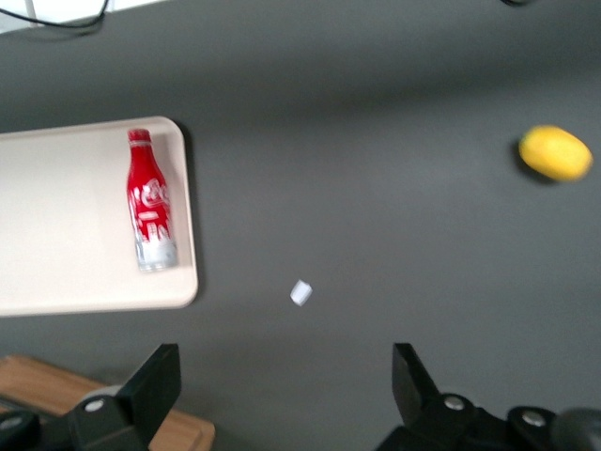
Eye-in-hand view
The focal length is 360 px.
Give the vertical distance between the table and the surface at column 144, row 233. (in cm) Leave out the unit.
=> 4.3
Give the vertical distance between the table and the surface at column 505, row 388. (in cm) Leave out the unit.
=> 0.0
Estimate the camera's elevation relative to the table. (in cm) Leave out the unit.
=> 50.1
